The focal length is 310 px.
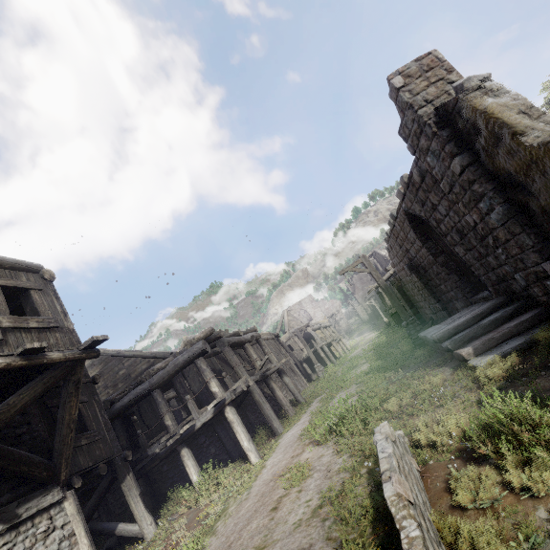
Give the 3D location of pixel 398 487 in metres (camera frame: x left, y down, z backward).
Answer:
(-1.27, 2.19, -3.11)

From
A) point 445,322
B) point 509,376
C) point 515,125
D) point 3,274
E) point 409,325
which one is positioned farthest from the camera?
point 409,325

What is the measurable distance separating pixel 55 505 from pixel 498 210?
1251 cm

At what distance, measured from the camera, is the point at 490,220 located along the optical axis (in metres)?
7.08

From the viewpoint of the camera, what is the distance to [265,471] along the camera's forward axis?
332 inches

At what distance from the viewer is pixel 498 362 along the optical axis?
6305 mm

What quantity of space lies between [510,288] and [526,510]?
23.1 ft

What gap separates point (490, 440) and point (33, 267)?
1107 centimetres

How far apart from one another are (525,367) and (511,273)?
10.3 ft

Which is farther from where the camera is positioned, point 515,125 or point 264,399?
point 264,399

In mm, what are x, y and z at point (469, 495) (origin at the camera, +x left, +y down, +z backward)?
(-2355, 2686, -3653)

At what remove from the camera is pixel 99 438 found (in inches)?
383

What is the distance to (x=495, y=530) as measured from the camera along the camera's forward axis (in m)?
3.12

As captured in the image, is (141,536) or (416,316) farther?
(416,316)

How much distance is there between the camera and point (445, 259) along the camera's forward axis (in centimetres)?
1204

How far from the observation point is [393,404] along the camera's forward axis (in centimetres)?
788

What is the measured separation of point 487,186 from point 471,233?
2.53 meters

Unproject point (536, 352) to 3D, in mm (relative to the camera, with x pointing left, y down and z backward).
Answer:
(-5280, 1579, -6130)

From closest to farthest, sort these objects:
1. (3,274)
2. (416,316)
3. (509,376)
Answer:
(509,376) < (3,274) < (416,316)

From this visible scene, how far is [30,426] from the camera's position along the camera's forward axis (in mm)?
8181

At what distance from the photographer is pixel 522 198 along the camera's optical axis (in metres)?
6.17

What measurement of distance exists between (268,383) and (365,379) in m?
5.60

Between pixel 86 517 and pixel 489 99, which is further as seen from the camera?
pixel 86 517
